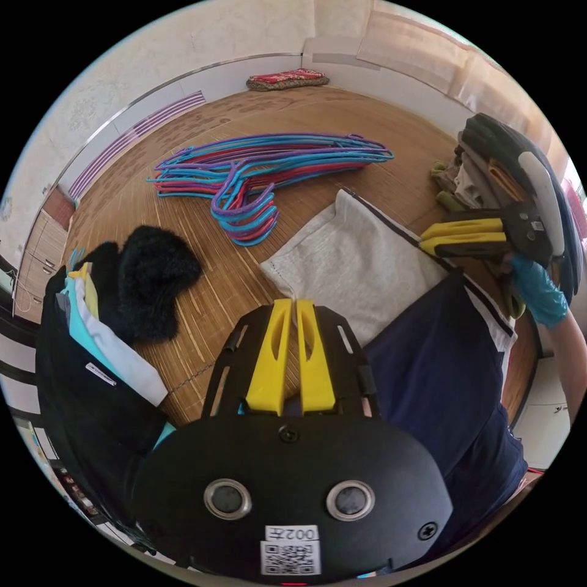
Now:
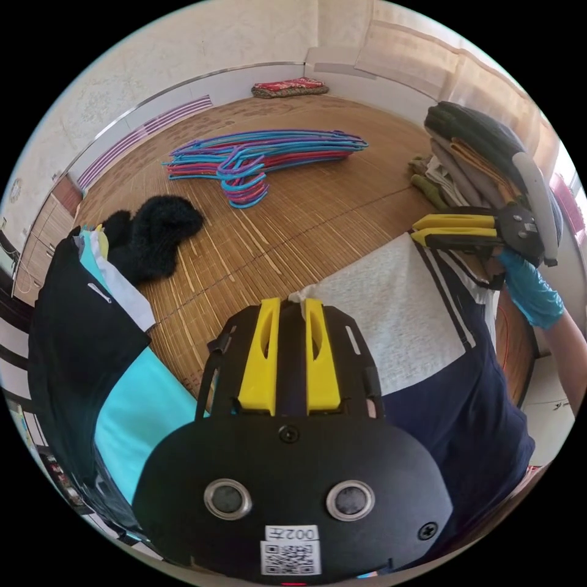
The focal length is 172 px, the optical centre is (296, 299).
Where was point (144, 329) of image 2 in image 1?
[156, 404]
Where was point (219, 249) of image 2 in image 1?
[225, 307]
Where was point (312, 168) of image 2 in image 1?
[326, 183]
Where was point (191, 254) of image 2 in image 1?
[193, 310]
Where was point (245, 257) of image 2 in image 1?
hidden
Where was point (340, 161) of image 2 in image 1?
[356, 171]
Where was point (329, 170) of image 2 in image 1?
[347, 186]
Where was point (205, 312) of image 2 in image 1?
hidden
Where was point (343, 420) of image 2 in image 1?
on the gripper
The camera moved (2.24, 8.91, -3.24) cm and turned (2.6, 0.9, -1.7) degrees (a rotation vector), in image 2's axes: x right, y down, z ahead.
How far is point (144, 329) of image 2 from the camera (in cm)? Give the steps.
Same point in image 1: (156, 404)
Lens distortion: too large to triangulate
Depth: about 16.7 cm
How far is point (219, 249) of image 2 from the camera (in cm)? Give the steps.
Same point in image 1: (225, 307)
Lens distortion: too large to triangulate
Depth: about 23.3 cm
